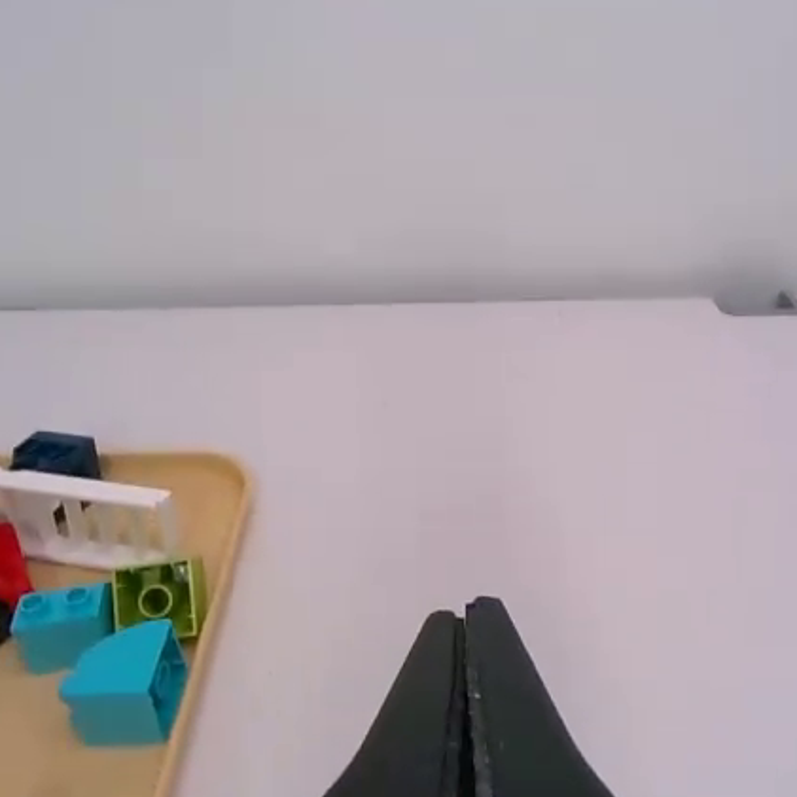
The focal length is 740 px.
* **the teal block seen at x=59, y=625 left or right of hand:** left
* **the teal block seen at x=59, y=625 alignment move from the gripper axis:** 15.5 cm to the left / 13.7 cm down
